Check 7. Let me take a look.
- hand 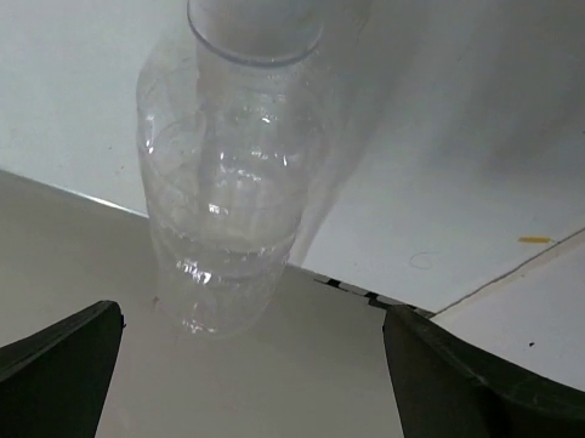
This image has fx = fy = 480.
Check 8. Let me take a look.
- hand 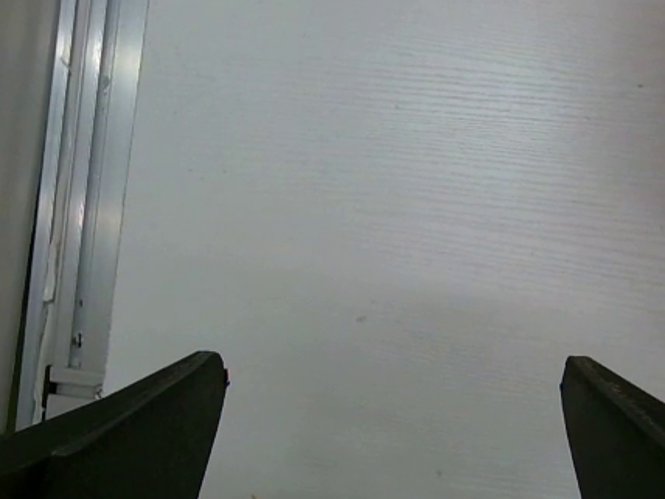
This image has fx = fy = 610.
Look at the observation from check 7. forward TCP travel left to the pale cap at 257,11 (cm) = 7
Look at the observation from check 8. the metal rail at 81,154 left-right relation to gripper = left
